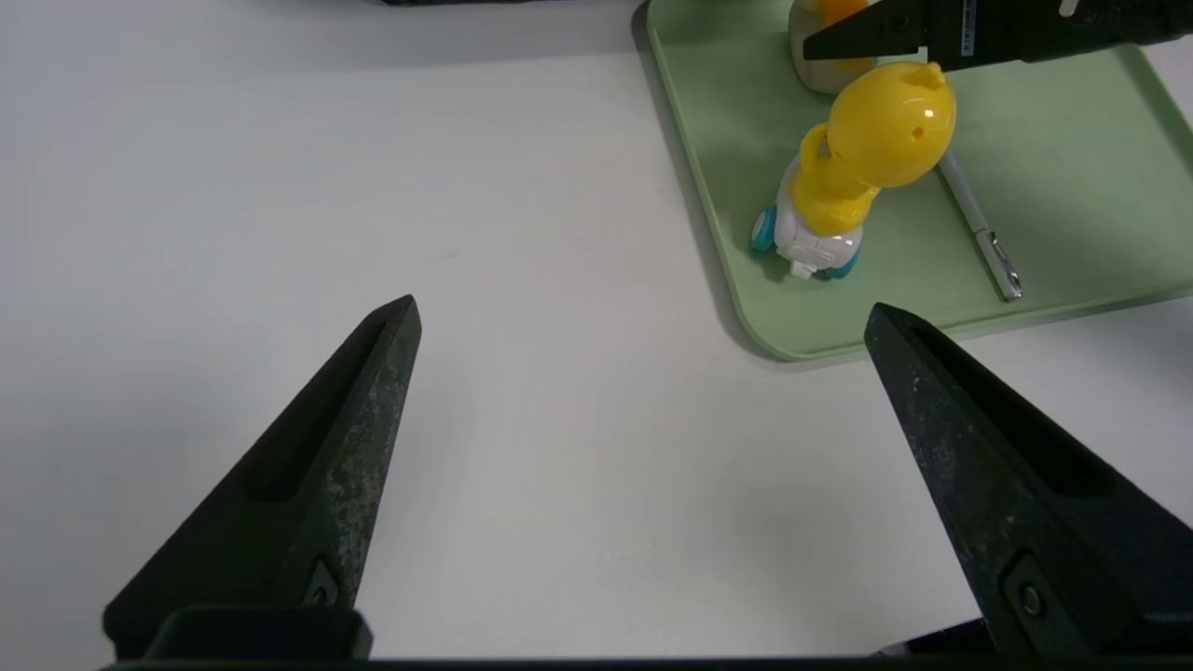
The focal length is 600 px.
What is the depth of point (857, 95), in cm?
26.4
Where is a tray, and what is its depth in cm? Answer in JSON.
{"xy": [1075, 138], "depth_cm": 41.8}
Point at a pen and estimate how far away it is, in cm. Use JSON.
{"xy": [995, 259], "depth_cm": 36.1}
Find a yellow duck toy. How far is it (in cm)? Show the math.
Position in the image: (868, 152)
Edge pixels: (785, 256), (938, 66)
Apparent span = sqrt((938 - 785)^2 + (256 - 66)^2) = 244 px
Physical span: about 11.0 cm
Depth = focal length * physical span / apparent span = 600 * 11.0 / 244 = 27.0 cm
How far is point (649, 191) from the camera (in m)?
0.353
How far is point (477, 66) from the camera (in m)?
0.367
